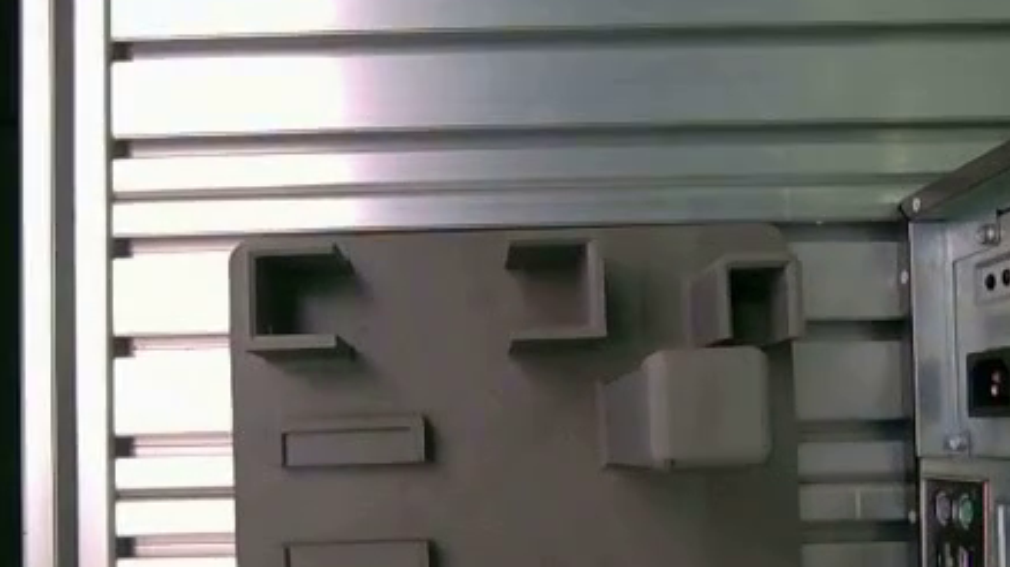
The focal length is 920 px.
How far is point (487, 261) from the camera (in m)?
0.35
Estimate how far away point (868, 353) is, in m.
0.36
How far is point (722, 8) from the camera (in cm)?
36.2
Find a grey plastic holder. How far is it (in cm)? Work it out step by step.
Location: (466, 349)
Edges: (236, 510), (796, 491)
Size in pixels = √((796 − 236)² + (510 − 491)²) = 560 px
True size ≈ 21.7 cm
Distance from the camera = focal length × true size / size in pixels = 920 × 21.7 / 560 = 35.6 cm
